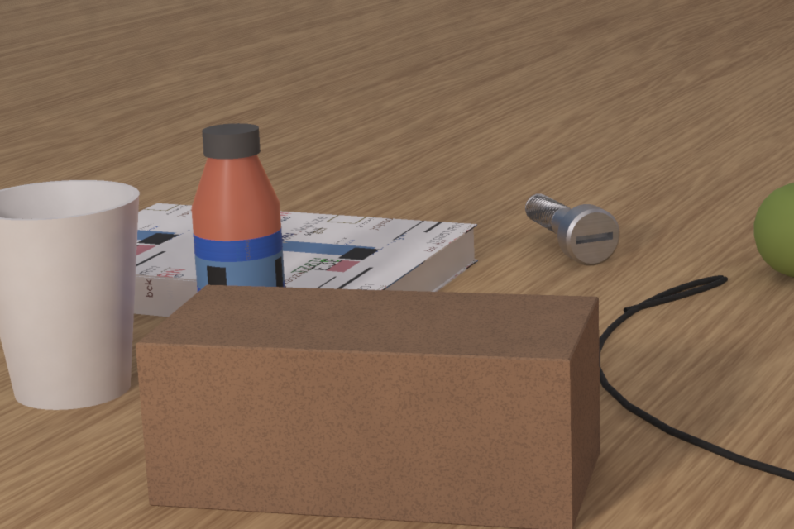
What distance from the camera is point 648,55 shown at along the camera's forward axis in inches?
76.19

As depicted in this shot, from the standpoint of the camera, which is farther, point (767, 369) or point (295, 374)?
point (767, 369)

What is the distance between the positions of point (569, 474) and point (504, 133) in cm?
84.5

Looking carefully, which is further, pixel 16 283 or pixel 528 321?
pixel 16 283

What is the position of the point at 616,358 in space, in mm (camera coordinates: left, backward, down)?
(-120, -966, 51)

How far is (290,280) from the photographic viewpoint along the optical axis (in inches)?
41.30

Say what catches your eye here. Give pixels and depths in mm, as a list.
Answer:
- cup [68,291]: 899 mm

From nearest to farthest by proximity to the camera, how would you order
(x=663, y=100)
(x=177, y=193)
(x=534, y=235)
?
(x=534, y=235) < (x=177, y=193) < (x=663, y=100)

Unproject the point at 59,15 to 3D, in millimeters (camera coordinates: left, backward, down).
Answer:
(474, -2481, -350)

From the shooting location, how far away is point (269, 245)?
0.94 m

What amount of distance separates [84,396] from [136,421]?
0.125 ft

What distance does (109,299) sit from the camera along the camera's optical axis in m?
0.91

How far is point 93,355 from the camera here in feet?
3.01

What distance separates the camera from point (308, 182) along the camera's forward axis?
4.625 feet

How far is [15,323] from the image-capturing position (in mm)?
911

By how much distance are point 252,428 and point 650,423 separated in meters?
0.21

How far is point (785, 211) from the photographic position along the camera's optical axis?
107.1 cm

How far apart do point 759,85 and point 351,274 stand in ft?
2.62
